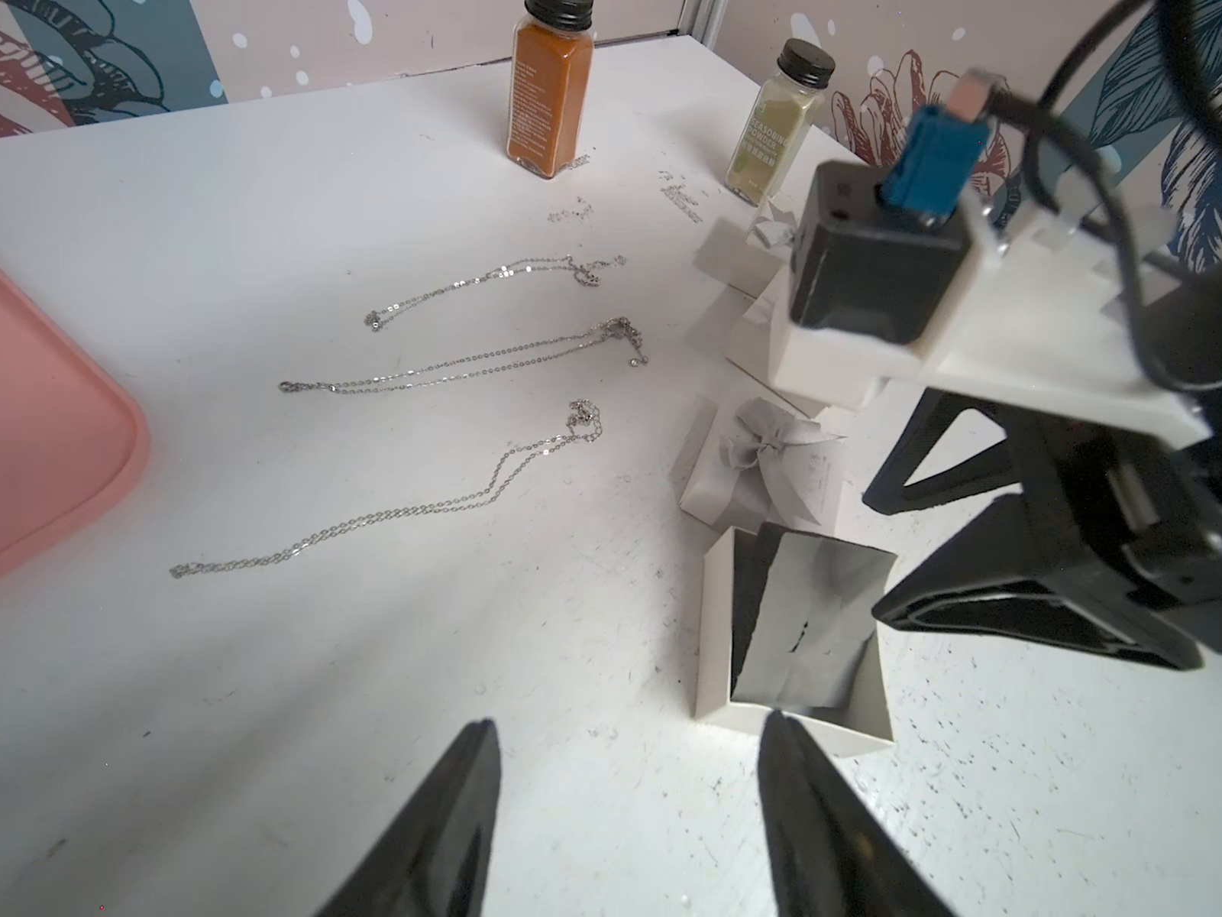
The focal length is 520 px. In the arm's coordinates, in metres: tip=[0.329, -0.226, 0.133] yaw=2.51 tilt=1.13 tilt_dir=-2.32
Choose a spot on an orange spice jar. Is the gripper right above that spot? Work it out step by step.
Orange spice jar: at (553, 33)
Going straight down, the gripper lands at: (547, 802)
Gap right in the image ≈ -0.045 m
Gap up in the image ≈ 0.375 m
Image right, in the arm's axes = (cos(yaw), sin(yaw)) = (cos(2.51), sin(2.51)) = (-0.807, 0.590)
Image up, in the arm's axes = (-sin(yaw), cos(yaw)) = (-0.590, -0.807)
Move = gap right × image right + gap up × image up = -0.045 × (-0.807, 0.590) + 0.375 × (-0.590, -0.807) = (-0.185, -0.329) m
New position = tip + move = (0.329, -0.226) + (-0.185, -0.329) = (0.144, -0.555) m
Distance to move = √((-0.185)² + (-0.329)²) = 0.377 m
Lined up (within 0.02 m)? 0.377 ≥ 0.02, so no
